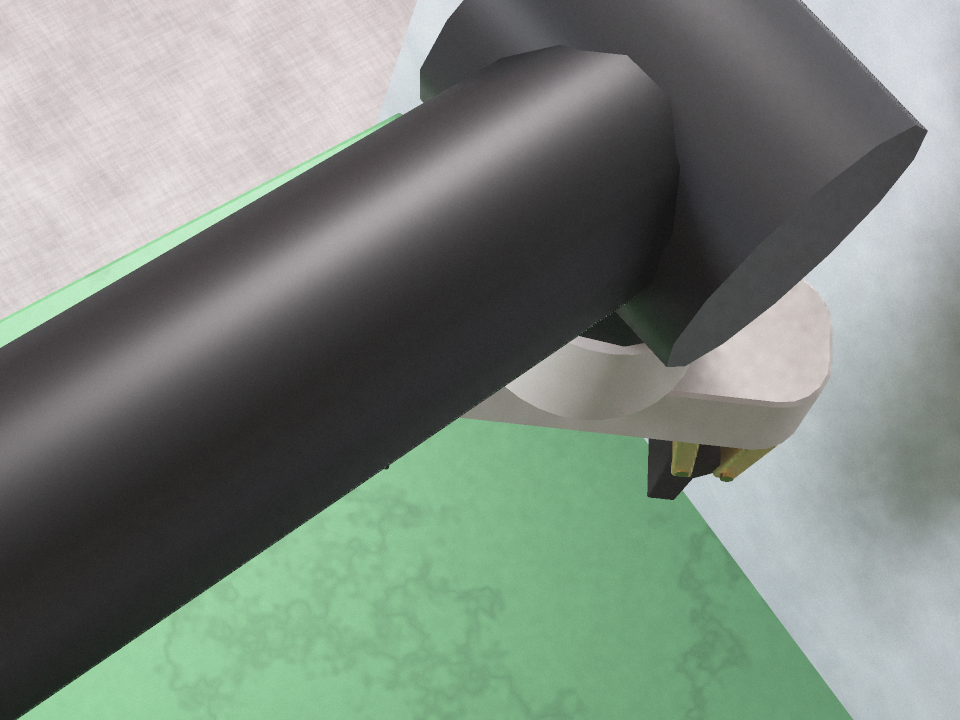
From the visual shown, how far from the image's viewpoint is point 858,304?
96.5 cm

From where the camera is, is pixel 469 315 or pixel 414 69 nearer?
pixel 469 315

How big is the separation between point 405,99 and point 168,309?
59.4 cm

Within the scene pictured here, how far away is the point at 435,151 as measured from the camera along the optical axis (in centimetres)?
65.0

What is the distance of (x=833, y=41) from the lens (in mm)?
701

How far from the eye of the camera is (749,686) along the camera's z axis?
3.646 feet

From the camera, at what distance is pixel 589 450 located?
1142mm

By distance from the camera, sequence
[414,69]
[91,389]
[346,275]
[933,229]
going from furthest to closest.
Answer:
[414,69], [933,229], [346,275], [91,389]

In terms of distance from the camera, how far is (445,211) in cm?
63.7

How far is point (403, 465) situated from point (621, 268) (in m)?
0.461

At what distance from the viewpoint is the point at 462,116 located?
662 mm

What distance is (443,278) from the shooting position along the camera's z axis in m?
0.631

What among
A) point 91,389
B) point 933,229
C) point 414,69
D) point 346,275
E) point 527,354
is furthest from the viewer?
point 414,69

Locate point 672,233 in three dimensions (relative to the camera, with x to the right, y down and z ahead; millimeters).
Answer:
(47, -31, 682)

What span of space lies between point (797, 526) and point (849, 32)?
0.250 meters

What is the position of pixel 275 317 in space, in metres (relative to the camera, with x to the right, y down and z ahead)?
(-0.045, -0.009, 0.605)

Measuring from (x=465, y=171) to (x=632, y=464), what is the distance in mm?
509

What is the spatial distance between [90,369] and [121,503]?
3.1 cm

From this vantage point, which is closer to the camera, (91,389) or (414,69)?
(91,389)

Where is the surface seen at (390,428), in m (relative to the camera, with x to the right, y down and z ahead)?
(-0.020, 0.015, 0.625)

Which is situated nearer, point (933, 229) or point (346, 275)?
point (346, 275)

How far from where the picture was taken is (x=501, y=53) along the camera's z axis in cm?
69.5

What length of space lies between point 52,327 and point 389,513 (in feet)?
1.699
